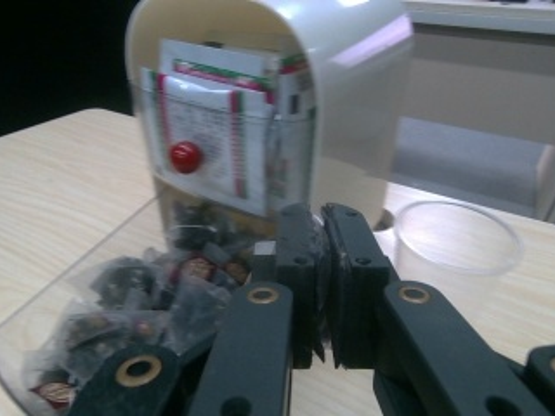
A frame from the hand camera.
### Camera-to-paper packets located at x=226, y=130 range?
~7 inches.

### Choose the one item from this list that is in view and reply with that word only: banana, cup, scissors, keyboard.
Cup

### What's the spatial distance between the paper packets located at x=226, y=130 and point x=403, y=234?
~5 inches.

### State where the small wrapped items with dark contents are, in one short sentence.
They are in the clear plastic bin at the front of the cream-colored dispenser.

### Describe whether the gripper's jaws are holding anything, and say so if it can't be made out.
The jaws are nearly closed together, and no object can be clearly made out between them.

